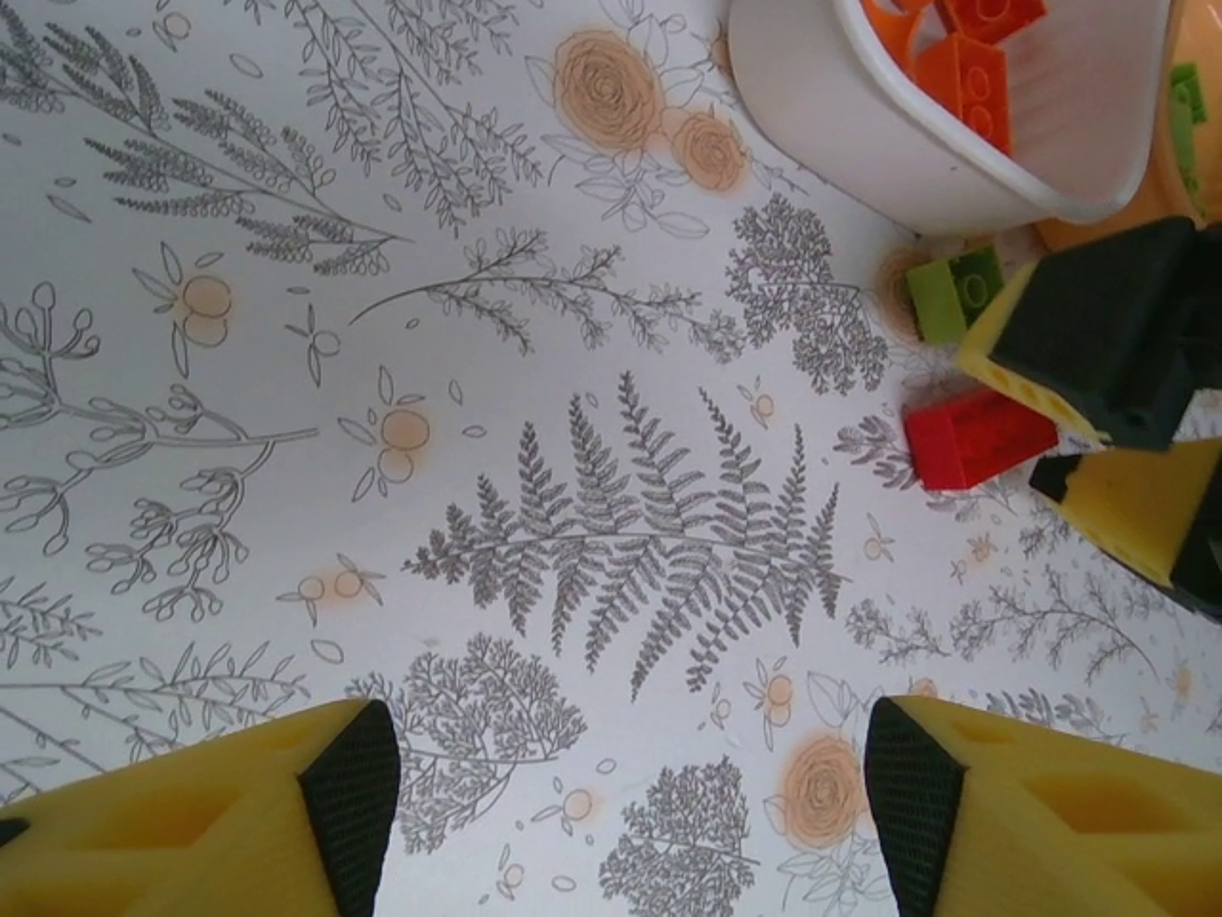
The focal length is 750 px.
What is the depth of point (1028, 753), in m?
0.072
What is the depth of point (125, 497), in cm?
17.2
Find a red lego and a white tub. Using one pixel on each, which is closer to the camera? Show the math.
Red lego: pixel (978, 434), depth ≈ 28.4 cm
White tub: pixel (821, 86), depth ≈ 22.9 cm
Compare the depths: 22.9 < 28.4
Closer: white tub
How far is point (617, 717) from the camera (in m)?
0.230
